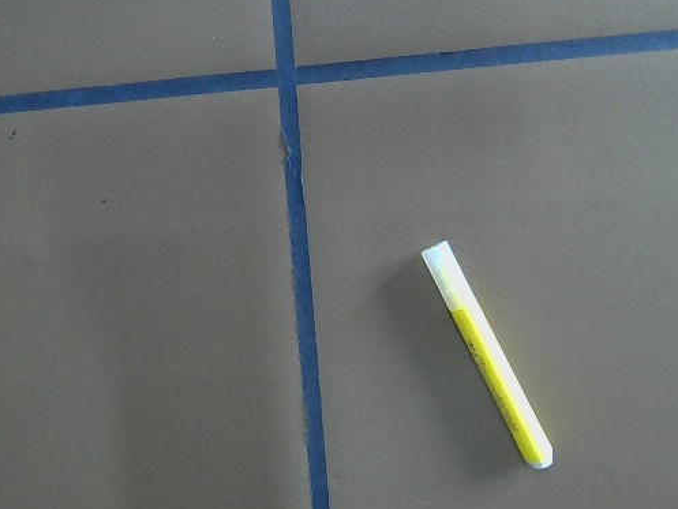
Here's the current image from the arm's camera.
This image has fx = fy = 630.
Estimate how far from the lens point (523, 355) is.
Point (523, 355) appears at a camera distance of 0.353m.
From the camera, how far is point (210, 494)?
Along the camera's viewing axis, point (210, 494) is 0.362m out.
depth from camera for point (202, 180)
The distance from the camera to point (202, 180) is 0.353m.
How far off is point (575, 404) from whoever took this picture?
The distance from the camera to point (575, 404) is 0.353m.
